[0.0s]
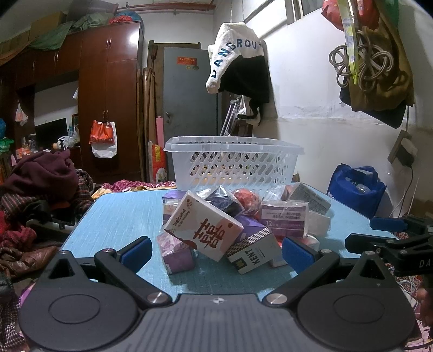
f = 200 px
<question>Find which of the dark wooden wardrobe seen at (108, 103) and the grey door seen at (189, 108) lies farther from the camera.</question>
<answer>the grey door</answer>
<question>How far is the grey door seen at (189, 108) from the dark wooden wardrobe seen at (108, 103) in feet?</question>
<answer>3.7 feet</answer>
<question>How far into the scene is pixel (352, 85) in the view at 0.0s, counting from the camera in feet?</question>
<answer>1.5 feet</answer>
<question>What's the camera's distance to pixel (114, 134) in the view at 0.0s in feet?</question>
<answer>6.9 feet</answer>
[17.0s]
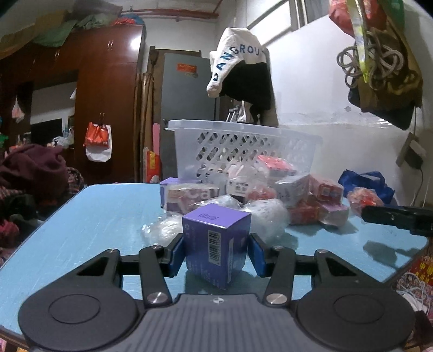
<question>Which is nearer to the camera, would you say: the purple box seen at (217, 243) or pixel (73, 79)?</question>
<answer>the purple box seen at (217, 243)</answer>
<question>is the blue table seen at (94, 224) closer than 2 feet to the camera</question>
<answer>yes</answer>
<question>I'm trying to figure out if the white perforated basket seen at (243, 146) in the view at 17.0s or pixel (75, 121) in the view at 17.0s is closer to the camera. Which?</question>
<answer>the white perforated basket seen at (243, 146) in the view at 17.0s</answer>
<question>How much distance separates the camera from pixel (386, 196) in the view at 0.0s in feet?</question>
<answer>1.9 feet</answer>
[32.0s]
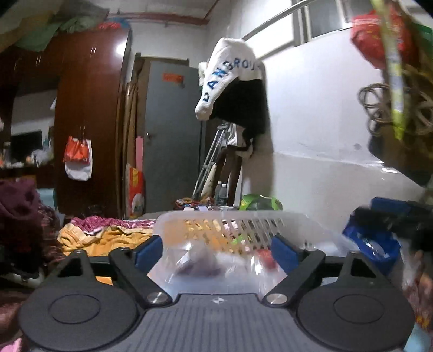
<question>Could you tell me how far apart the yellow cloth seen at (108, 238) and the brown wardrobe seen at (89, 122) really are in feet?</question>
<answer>5.1 feet</answer>
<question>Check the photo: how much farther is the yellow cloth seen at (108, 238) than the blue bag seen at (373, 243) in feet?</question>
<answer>1.1 feet</answer>
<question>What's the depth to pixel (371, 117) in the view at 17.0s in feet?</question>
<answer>2.0 feet</answer>
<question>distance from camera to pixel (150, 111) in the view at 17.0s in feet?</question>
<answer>8.1 feet</answer>
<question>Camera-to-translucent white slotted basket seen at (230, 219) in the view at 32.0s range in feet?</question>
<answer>1.2 feet</answer>
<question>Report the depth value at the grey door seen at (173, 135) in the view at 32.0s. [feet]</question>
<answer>8.2 feet</answer>
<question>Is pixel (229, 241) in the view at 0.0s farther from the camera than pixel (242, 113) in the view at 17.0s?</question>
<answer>no</answer>
